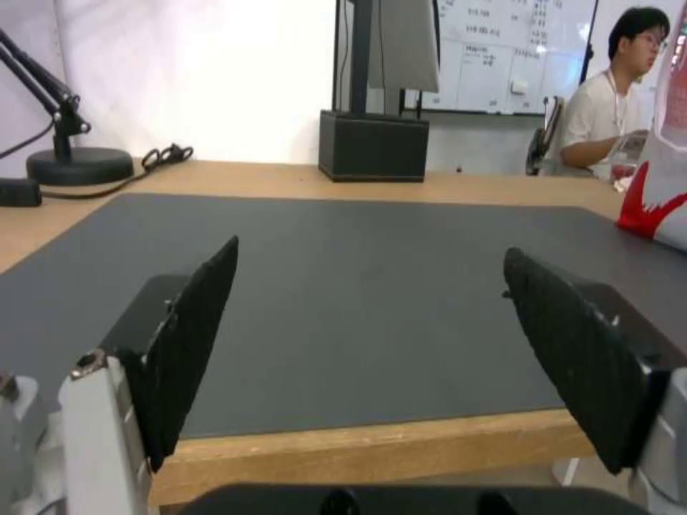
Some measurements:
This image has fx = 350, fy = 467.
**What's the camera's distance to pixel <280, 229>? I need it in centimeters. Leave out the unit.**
42.8

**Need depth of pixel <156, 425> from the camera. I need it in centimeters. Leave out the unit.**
7.8

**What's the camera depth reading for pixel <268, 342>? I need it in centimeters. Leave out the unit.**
23.9

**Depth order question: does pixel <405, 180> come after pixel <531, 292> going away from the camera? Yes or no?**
yes

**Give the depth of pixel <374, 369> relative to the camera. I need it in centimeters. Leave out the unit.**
22.9

